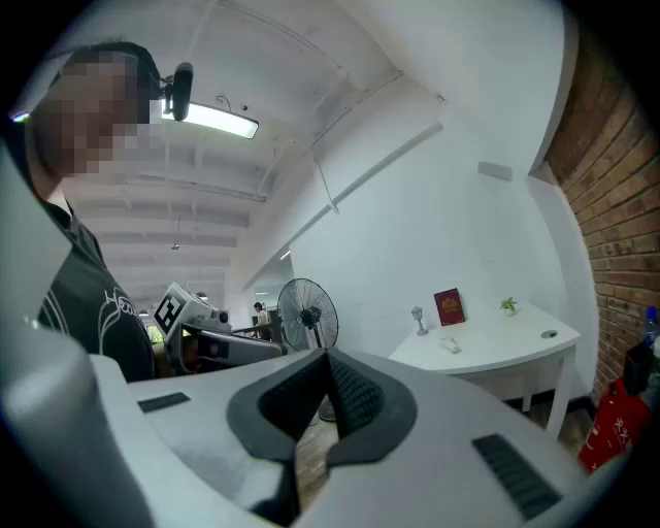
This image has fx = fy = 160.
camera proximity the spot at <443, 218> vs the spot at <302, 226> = spot at <443, 218>
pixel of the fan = <306, 316>
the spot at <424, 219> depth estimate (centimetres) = 99
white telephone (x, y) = no white telephone visible
